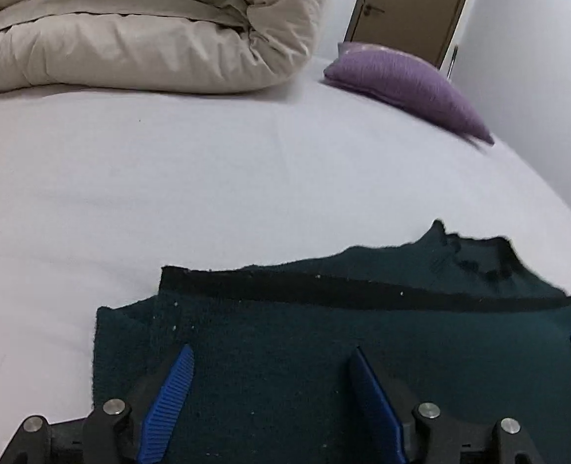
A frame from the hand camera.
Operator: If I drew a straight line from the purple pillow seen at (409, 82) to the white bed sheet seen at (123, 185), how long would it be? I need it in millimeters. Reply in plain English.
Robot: The distance of the purple pillow seen at (409, 82) from the white bed sheet seen at (123, 185) is about 623 mm.
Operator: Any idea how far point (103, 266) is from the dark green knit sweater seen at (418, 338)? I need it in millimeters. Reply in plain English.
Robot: The Euclidean distance from point (103, 266) to the dark green knit sweater seen at (418, 338) measures 167 mm.
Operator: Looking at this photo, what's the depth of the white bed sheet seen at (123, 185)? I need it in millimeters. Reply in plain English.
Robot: The distance from the camera to the white bed sheet seen at (123, 185) is 196 mm.
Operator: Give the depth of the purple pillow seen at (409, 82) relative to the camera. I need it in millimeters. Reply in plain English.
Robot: The distance between the lens and the purple pillow seen at (409, 82) is 575 mm.
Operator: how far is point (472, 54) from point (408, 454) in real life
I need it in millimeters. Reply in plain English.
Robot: distance from point (408, 454) to point (472, 54) is roughly 2808 mm
